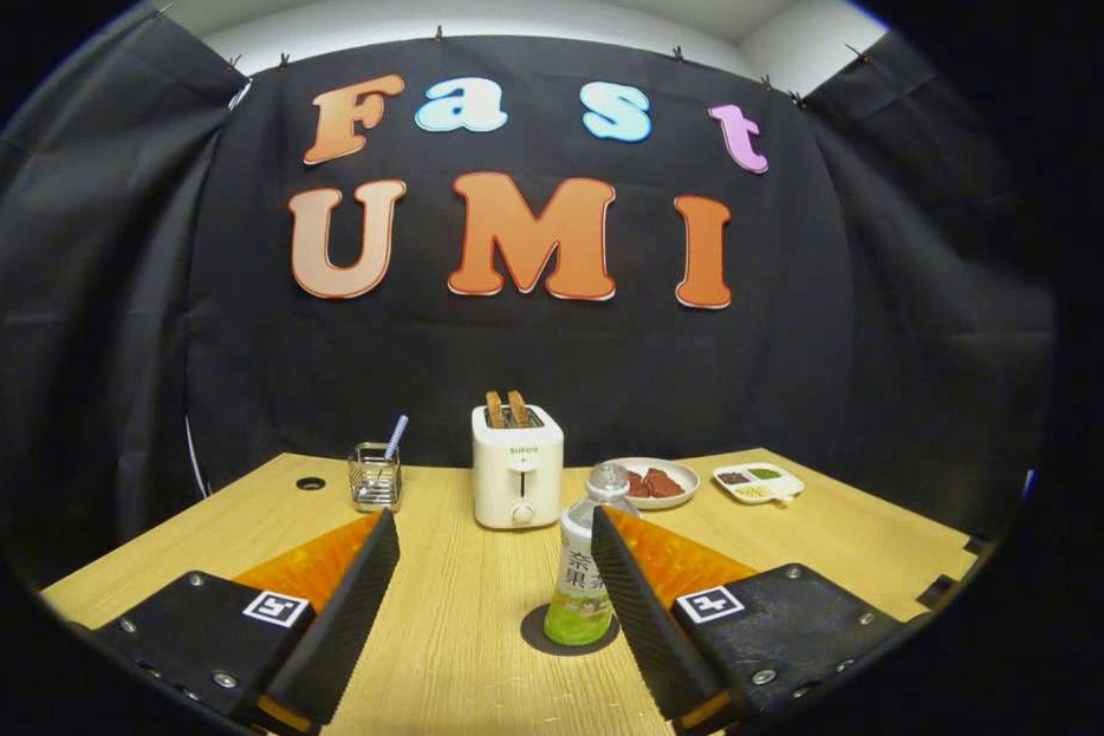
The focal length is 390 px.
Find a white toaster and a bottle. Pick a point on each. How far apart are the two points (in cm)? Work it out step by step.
White toaster: pixel (519, 451), depth: about 46.6 cm
Bottle: pixel (577, 619), depth: about 21.0 cm
Gap across the image: about 8.5 cm
Depth gap = 46.6 - 21.0 = 25.6 cm
Straight-line distance = sqrt(gap across the image^2 + depth gap^2) = sqrt(8.5^2 + 25.6^2) = 27.0 cm
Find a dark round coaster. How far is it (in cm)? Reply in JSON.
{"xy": [530, 629], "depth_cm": 24.3}
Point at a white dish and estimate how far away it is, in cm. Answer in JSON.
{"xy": [693, 483], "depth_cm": 50.6}
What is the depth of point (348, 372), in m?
0.756
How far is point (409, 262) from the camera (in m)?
0.741
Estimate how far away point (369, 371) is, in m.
0.754
